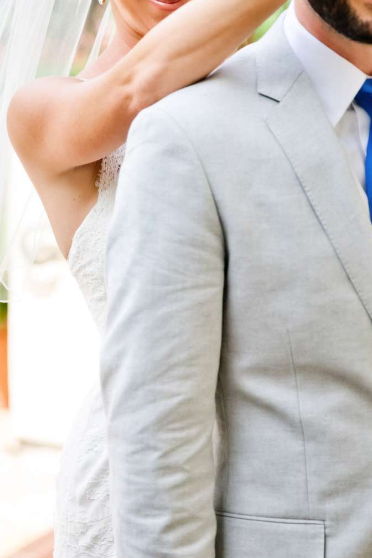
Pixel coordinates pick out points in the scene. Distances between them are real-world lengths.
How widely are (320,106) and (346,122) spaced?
74 mm

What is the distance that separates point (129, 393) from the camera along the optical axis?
170cm

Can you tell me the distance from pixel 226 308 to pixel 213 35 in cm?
37

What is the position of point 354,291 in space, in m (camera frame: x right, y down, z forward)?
(0.20, 0.01, 1.69)

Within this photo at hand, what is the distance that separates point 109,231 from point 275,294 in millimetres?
225

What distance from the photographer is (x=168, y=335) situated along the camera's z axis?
5.46ft

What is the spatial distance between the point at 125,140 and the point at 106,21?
74 cm

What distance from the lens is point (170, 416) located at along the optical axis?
1.67 meters

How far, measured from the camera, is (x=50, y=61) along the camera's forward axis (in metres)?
2.88

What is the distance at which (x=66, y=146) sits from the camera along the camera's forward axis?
2.28 metres

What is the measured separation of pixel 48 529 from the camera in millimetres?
5026

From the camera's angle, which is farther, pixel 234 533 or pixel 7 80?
pixel 7 80

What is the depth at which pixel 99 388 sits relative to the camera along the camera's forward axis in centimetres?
213

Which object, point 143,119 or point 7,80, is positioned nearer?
point 143,119

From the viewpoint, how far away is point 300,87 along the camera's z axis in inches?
68.9

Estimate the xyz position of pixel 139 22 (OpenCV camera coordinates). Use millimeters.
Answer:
(-77, -426, 2358)

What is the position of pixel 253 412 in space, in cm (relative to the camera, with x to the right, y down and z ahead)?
(8, 16, 173)

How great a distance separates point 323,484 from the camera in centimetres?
172

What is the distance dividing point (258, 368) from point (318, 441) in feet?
0.36

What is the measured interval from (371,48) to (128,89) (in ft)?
1.42
